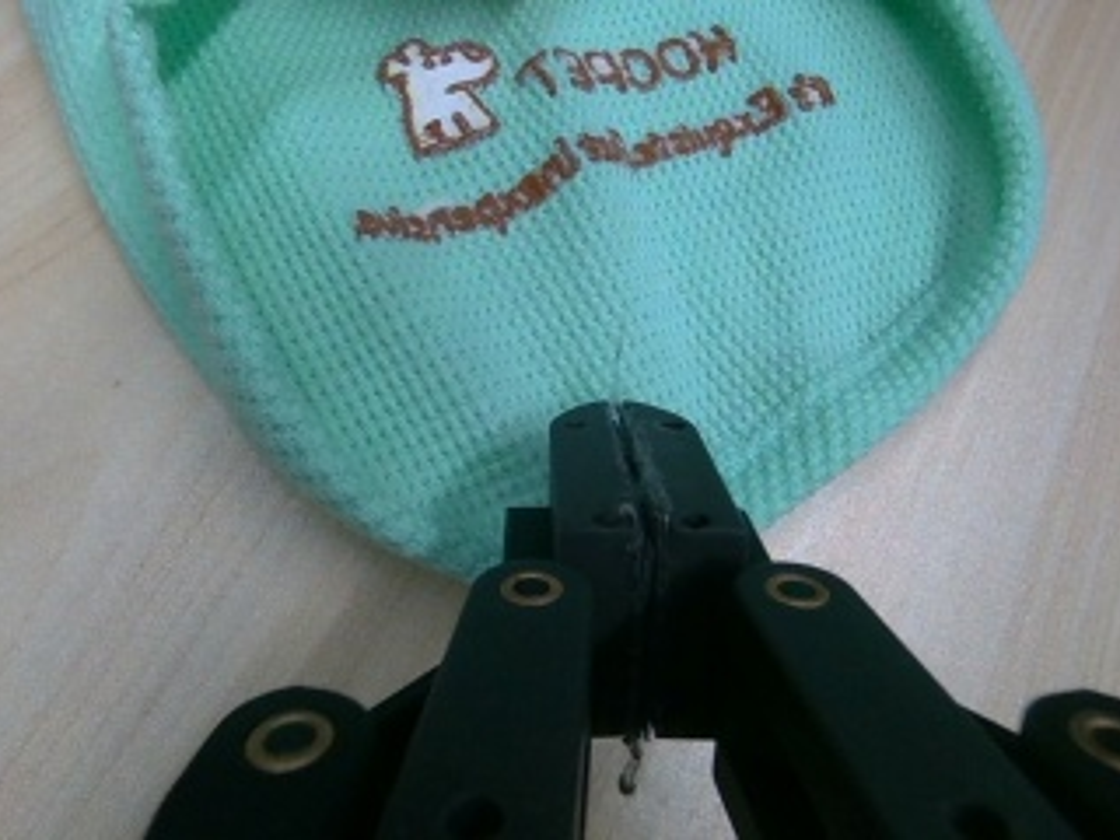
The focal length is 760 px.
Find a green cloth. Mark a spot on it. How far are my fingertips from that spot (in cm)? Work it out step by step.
Where the fingertips would meet: pixel (618, 463), depth ≈ 11.2 cm
Green cloth: pixel (484, 215), depth ≈ 12.4 cm
Forward = object depth - fingertip depth = 12.4 - 11.2 = 1.2 cm
Right of the fingertips ≈ -2.1 cm
Down from the fingertips ≈ -4.0 cm
Total distance = sqrt(forward^2 + right^2 + down^2) = sqrt(1.2^2 + (-2.1)^2 + (-4.0)^2) = 4.7 cm
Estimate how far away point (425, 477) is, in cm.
9.4
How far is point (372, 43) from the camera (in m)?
0.131
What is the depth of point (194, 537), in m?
0.104
